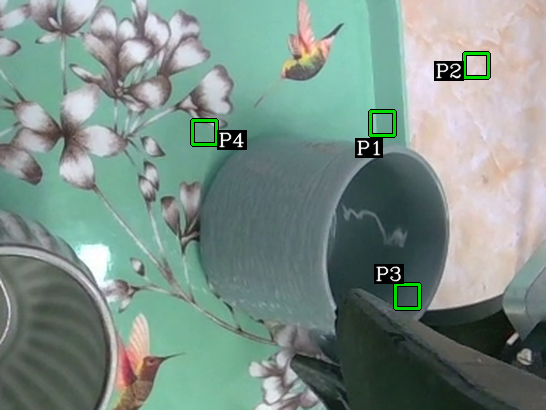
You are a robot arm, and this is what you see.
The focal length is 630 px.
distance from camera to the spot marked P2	19.5 inches
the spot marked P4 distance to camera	13.2 inches
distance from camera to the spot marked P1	16.6 inches
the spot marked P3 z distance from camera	13.5 inches
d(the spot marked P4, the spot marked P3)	5.3 inches
